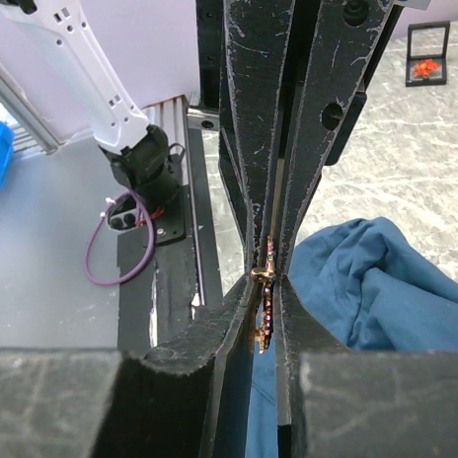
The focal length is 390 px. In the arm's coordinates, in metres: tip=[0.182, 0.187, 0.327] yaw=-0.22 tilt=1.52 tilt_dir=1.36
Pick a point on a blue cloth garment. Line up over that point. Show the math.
Blue cloth garment: at (357, 275)
Going straight down, the gripper lands at: (339, 433)
Offset right in the picture ≈ 0.038 m
Offset up in the picture ≈ 0.161 m
Picture right, in the arm's axes = (cos(yaw), sin(yaw)) = (cos(-0.22), sin(-0.22)) = (0.976, -0.218)
Picture up, in the arm's axes = (-sin(yaw), cos(yaw)) = (0.218, 0.976)
Move = offset right * picture right + offset up * picture up = 0.038 * (0.976, -0.218) + 0.161 * (0.218, 0.976) = (0.072, 0.149) m
Goal = tip + move = (0.182, 0.187) + (0.072, 0.149) = (0.254, 0.336) m
Length of the move = sqrt(0.072^2 + 0.149^2) = 0.165 m
Lined up already (within 0.02 m)? 0.165 >= 0.02, so no
